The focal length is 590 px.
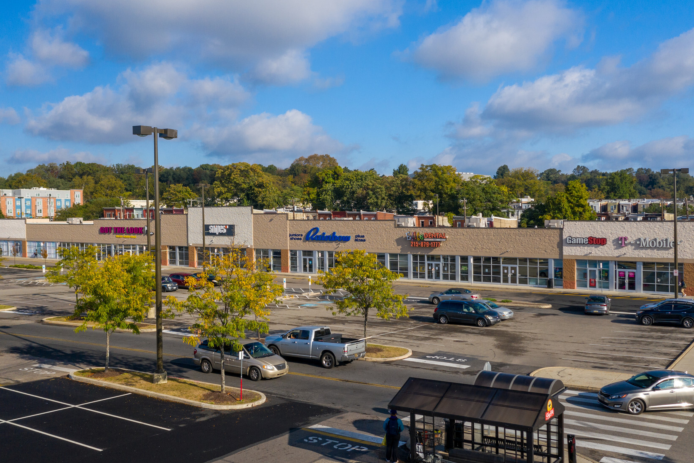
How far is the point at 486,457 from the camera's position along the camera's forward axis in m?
14.0

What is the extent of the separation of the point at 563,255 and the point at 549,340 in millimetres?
26240

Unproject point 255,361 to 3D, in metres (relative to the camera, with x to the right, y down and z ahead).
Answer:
(-3.84, 5.47, 24.80)

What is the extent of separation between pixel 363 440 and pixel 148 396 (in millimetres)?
9469

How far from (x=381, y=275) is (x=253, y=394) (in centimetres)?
1038

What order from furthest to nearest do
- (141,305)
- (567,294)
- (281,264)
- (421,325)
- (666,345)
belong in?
(281,264)
(567,294)
(421,325)
(666,345)
(141,305)

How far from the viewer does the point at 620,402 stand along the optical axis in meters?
19.8

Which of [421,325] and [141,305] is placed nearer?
[141,305]

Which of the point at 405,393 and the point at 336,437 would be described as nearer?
the point at 405,393

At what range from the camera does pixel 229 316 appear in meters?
22.6

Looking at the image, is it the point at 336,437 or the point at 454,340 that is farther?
the point at 454,340

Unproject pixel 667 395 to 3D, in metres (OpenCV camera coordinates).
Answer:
(10.91, 5.58, 19.83)

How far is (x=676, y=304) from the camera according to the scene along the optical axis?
37.6 metres

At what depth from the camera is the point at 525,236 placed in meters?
58.9

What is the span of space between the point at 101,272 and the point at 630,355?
999 inches

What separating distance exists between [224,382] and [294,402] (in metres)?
3.27

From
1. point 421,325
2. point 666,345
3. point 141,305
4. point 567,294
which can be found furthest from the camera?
point 567,294

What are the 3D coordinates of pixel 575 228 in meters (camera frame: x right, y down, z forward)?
(21.81, -0.24, 56.12)

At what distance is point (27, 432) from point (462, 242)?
49.3 m

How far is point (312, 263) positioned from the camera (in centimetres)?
7148

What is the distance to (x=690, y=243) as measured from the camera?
5105 centimetres

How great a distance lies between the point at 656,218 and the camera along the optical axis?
65.9 metres

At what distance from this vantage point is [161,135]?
23.5m
